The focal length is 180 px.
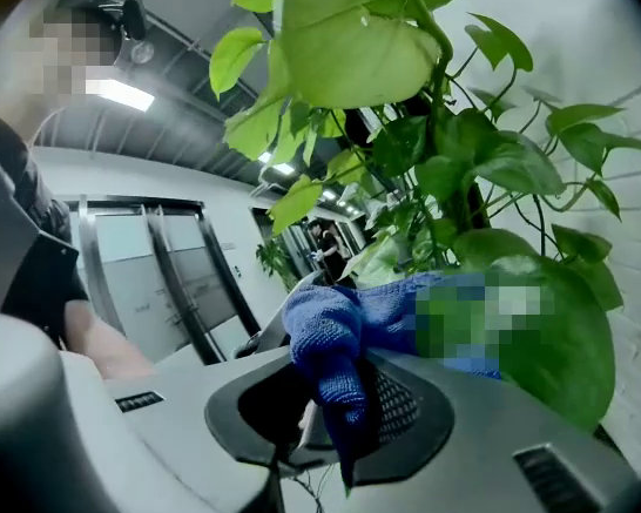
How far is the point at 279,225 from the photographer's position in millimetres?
499

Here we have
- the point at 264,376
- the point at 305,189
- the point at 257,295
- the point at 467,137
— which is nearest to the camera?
the point at 264,376

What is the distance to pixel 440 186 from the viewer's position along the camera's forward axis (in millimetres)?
151

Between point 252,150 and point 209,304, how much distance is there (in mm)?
2500

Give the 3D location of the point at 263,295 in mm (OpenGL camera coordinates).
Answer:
(-997, -674, -3029)

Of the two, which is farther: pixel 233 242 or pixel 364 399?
pixel 233 242

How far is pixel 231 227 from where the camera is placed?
3.063 m

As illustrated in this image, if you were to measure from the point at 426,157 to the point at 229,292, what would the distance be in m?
2.856

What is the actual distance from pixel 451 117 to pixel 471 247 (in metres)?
0.209

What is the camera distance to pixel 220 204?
118.69 inches

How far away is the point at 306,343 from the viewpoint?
0.075 meters

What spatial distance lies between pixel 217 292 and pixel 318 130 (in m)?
2.586

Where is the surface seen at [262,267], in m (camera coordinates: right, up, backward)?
(-1.095, -0.198, -3.297)

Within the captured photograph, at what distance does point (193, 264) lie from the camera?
2.191m

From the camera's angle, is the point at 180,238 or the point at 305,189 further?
the point at 180,238

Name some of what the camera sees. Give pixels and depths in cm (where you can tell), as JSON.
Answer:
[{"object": "broad leaf", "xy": [567, 359]}, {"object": "cloth", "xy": [331, 335], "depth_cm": 7.7}]

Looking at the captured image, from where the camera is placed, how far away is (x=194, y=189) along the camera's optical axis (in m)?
2.616

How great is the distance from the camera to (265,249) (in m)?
3.067
